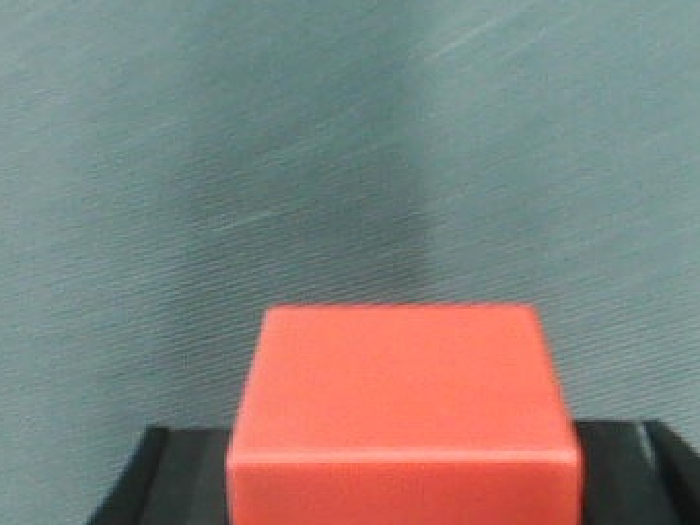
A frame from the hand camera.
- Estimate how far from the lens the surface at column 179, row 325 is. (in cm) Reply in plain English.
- From the lens, the surface at column 179, row 325 is about 23.2 cm away.
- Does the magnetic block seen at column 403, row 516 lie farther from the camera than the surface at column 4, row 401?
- No.
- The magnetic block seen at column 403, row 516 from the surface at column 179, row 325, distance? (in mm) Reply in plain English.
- Going straight from the magnetic block seen at column 403, row 516 to the surface at column 179, row 325 covers 149 mm.
